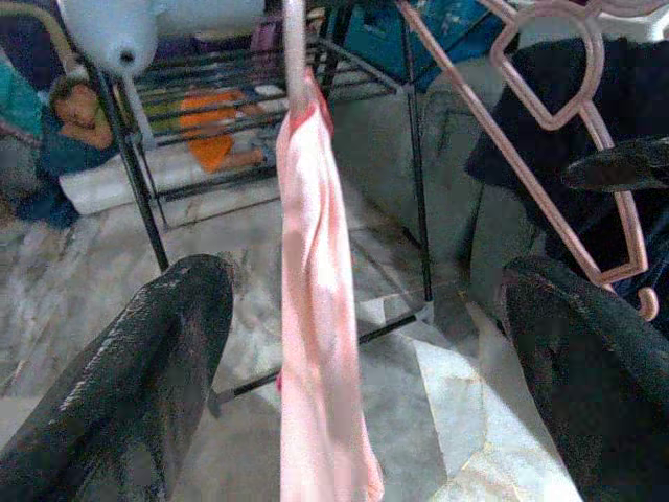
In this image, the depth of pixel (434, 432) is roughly 33.7 inches.
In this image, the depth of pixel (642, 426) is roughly 2.3 inches.
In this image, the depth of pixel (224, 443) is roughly 32.3 inches.
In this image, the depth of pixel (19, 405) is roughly 33.4 inches.
